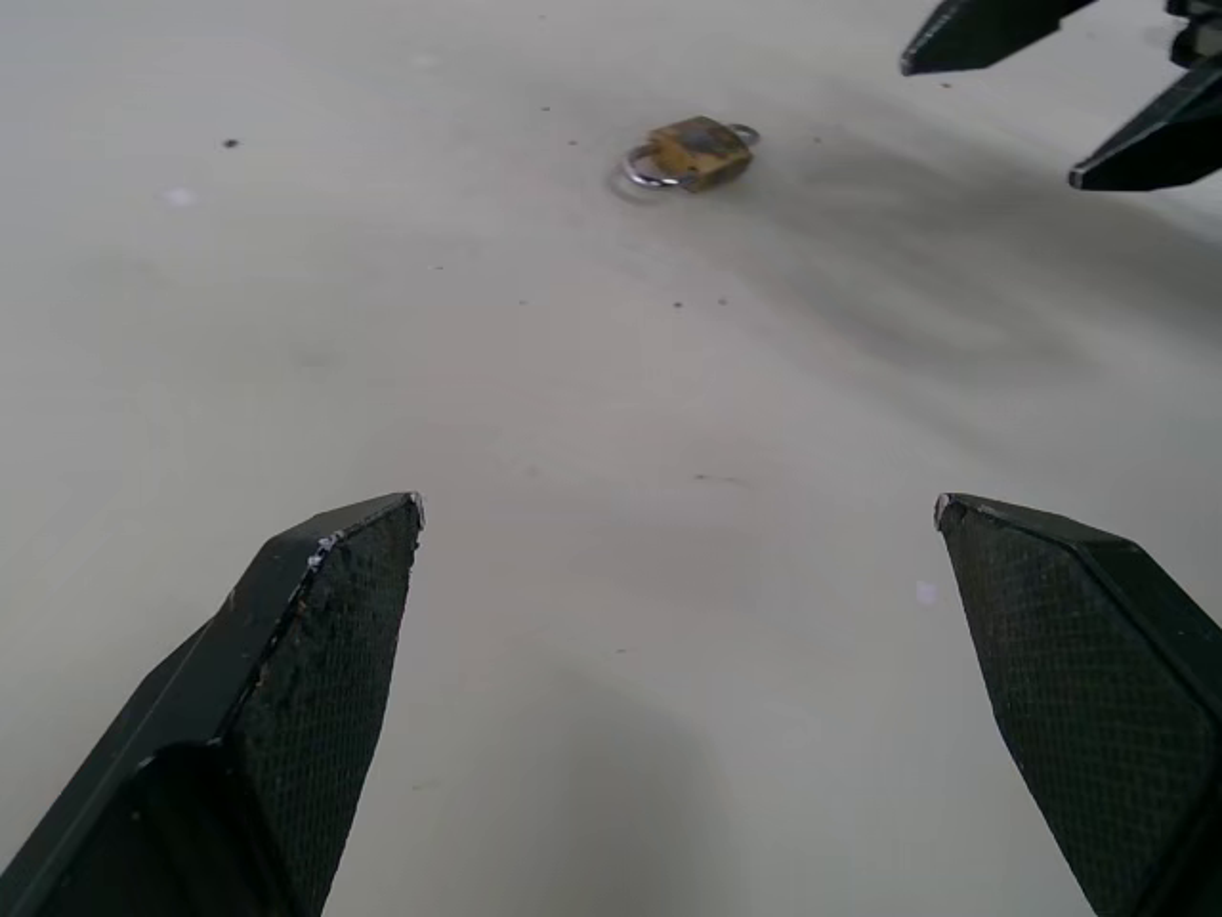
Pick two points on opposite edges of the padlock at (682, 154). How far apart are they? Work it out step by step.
True size ≈ 3.9 cm
Edge pixels: (629, 154), (753, 154)
Apparent size = 753 − 629 = 124 px
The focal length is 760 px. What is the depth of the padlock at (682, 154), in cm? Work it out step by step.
Depth = focal length × true size ÷ apparent size = 760 × 3.9 ÷ 124 = 23.9 cm
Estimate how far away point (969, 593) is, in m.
0.096
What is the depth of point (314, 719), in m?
0.068
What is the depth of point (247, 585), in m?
0.071
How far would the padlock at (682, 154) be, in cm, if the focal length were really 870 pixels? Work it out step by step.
Depth = focal length × true size ÷ apparent size = 870 × 3.9 ÷ 124 = 27.4 cm
